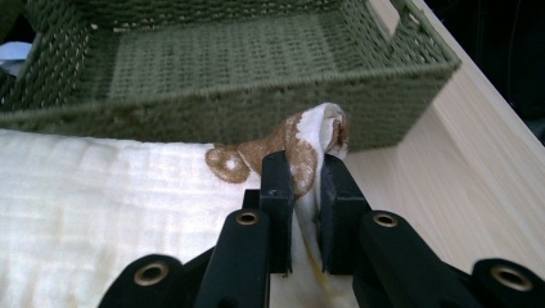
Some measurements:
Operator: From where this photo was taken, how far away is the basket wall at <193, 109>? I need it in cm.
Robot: 20.6
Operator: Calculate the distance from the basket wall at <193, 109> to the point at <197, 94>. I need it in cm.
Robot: 1.6
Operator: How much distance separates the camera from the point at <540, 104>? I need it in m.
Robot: 1.056
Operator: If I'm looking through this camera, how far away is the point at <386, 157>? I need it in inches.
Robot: 12.1
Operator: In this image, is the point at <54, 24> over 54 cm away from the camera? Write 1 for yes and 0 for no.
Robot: 0
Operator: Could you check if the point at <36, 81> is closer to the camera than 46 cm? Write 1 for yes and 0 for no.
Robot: 1
